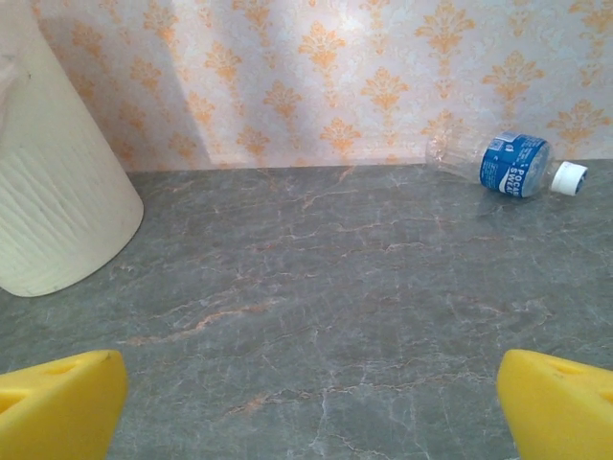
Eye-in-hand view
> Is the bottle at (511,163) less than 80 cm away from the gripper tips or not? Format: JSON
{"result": true}
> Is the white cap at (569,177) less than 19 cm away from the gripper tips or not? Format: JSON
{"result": false}
